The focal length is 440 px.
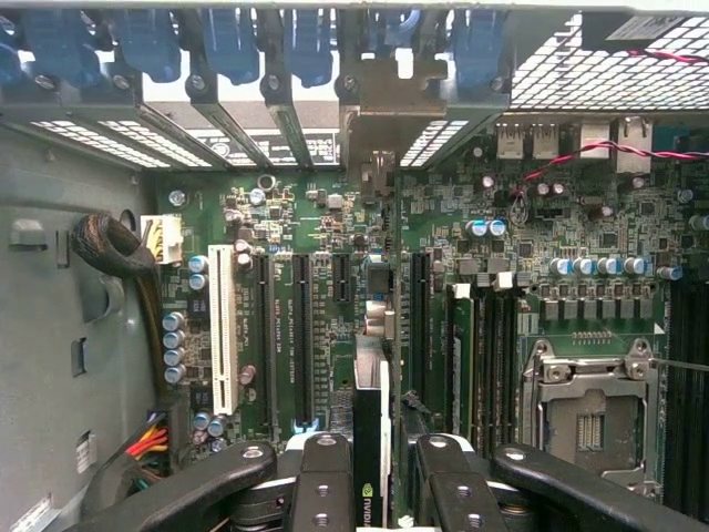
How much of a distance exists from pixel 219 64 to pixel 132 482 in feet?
0.552

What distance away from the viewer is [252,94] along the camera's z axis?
119mm

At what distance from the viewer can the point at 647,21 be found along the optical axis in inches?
3.48

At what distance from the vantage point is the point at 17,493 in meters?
0.137

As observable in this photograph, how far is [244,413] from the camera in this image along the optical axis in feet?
0.764

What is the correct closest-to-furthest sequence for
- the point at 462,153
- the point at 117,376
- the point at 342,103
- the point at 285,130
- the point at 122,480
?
the point at 342,103
the point at 285,130
the point at 122,480
the point at 117,376
the point at 462,153

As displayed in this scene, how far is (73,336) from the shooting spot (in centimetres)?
16.7

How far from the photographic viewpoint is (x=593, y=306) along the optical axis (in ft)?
0.751

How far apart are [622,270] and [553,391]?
75 mm

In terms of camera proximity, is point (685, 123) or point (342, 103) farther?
point (685, 123)

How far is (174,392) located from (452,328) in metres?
0.149

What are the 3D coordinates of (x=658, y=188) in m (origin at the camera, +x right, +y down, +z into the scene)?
(0.164, -0.044, 0.232)

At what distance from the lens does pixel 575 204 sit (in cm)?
23.1

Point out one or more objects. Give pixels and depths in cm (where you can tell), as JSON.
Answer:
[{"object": "gpu", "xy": [368, 442]}, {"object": "motherboard", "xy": [332, 288], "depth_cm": 23.0}]

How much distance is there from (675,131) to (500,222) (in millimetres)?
104

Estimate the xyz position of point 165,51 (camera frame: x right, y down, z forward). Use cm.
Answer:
(-4.6, -5.4, 10.6)

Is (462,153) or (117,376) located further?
(462,153)

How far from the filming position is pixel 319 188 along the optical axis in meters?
0.227
